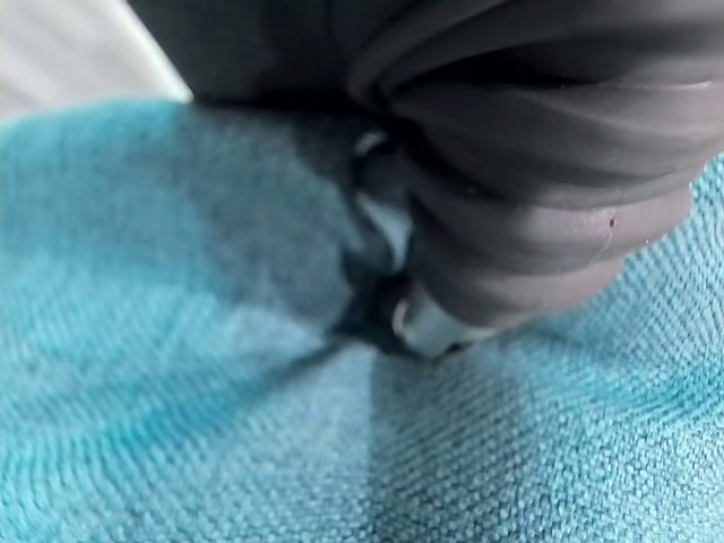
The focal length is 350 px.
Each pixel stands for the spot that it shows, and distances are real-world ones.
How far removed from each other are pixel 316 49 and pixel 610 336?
0.100 meters

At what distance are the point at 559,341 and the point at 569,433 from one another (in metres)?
0.024

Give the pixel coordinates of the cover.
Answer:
(532,170)

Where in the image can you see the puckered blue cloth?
(170,395)

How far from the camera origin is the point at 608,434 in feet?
0.277

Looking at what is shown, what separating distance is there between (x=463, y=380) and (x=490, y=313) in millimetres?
33

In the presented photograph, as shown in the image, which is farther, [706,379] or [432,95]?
[706,379]

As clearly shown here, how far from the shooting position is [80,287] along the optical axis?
8.9cm

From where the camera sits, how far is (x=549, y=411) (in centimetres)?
8.7

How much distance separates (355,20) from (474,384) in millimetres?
82

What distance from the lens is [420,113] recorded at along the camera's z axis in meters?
0.062

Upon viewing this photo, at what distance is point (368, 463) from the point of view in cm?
8.3

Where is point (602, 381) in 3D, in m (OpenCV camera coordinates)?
(0.060, 0.023, 0.091)

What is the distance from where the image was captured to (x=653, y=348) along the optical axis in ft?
0.293

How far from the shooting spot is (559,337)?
95 millimetres

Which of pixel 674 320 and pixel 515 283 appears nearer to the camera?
pixel 515 283

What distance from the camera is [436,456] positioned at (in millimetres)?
83

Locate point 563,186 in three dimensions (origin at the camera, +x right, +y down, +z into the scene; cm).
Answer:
(3.0, -1.6, 5.5)
